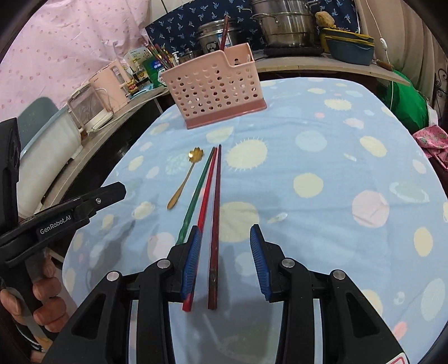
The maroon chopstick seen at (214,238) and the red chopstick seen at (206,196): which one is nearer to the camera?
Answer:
maroon chopstick
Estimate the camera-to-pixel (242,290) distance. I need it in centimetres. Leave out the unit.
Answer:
13.5
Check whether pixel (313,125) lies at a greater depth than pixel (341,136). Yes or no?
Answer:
Yes
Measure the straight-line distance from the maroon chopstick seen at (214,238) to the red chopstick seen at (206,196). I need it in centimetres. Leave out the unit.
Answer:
6.1
